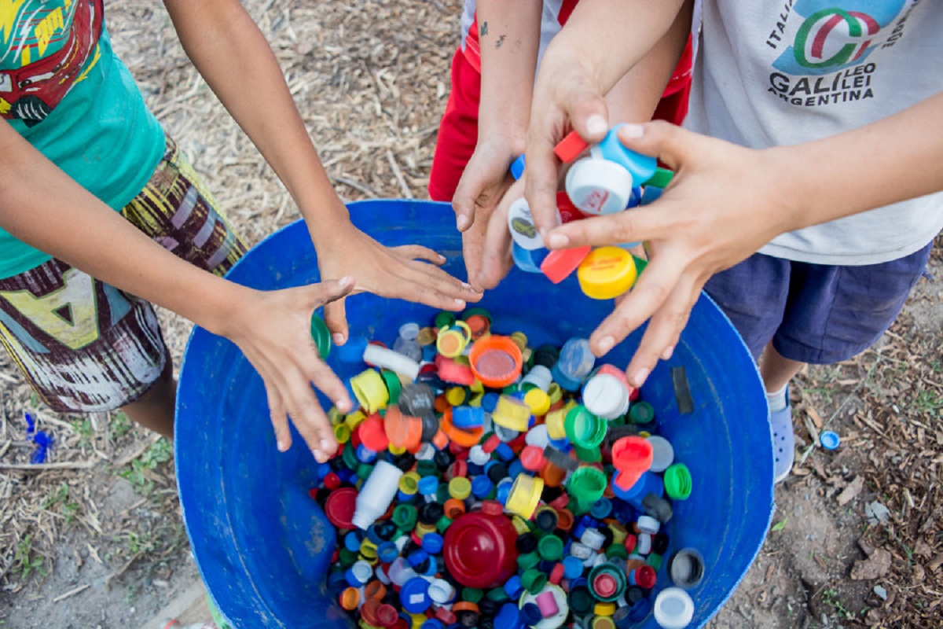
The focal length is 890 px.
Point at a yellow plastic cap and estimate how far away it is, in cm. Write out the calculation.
Pixel: (607, 273)
Edge pixels: (580, 283), (635, 263)
Span in the image = sqrt((635 - 580)^2 + (283 - 263)^2) = 59 px
Physical span ≈ 3.9 cm
Depth = focal length * physical span / span in the image = 890 * 3.9 / 59 = 58.8 cm
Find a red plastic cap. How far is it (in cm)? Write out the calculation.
Pixel: (481, 549)
Edge pixels: (472, 512), (489, 586)
Span in the image = sqrt((489 - 472)^2 + (586 - 512)^2) = 76 px
Physical span ≈ 7.5 cm
Depth = focal length * physical span / span in the image = 890 * 7.5 / 76 = 87.8 cm
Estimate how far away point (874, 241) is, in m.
0.726
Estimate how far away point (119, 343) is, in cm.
79.8
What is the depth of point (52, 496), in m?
1.079
